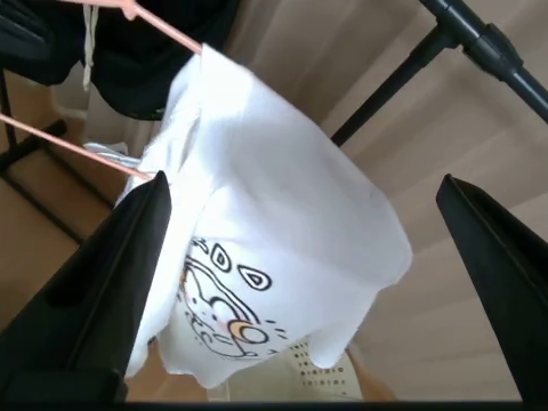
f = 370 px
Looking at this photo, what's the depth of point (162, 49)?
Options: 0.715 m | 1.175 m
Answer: 0.715 m
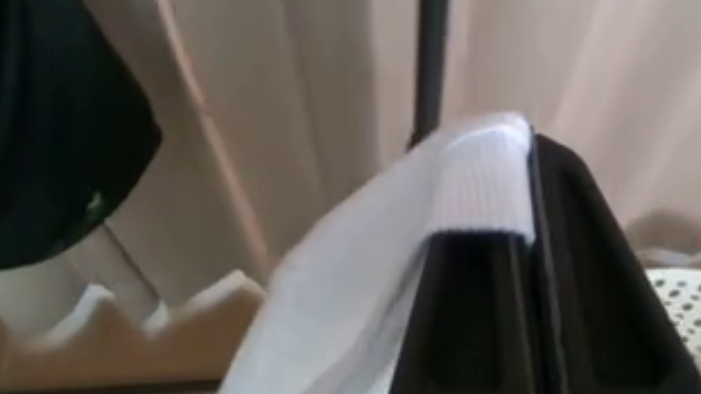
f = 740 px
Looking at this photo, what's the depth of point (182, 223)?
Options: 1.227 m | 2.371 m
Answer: 1.227 m
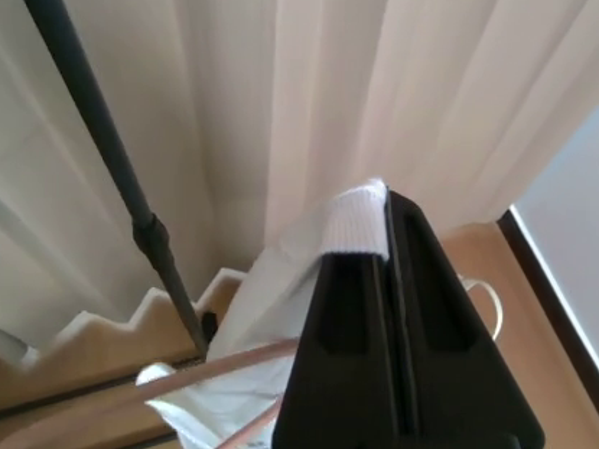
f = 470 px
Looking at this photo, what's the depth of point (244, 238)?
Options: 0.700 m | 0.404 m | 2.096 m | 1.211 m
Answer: 1.211 m
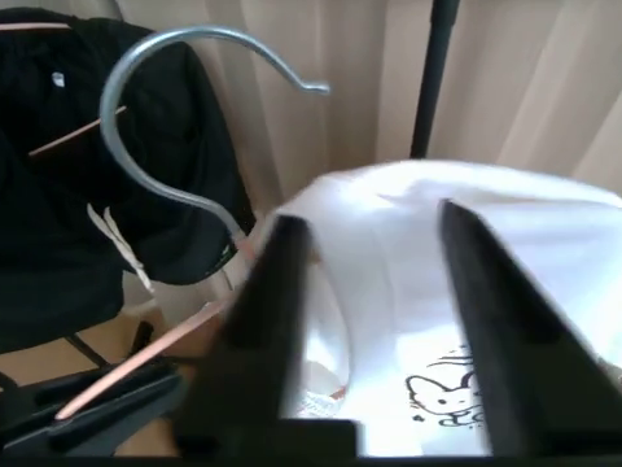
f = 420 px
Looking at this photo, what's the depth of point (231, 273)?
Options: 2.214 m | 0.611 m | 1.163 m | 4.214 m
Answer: 1.163 m
